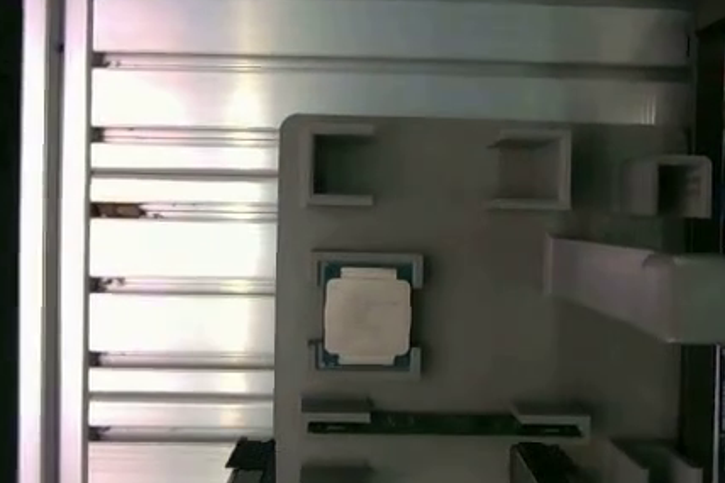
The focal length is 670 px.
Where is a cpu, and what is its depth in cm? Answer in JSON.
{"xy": [368, 316], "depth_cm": 33.5}
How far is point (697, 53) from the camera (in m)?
0.344
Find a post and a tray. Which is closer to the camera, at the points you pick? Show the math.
Post: at (644, 283), depth ≈ 23.0 cm
Tray: at (492, 302), depth ≈ 35.2 cm
Depths: 23.0 < 35.2
Closer: post
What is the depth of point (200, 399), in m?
0.355
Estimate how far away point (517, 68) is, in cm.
35.8
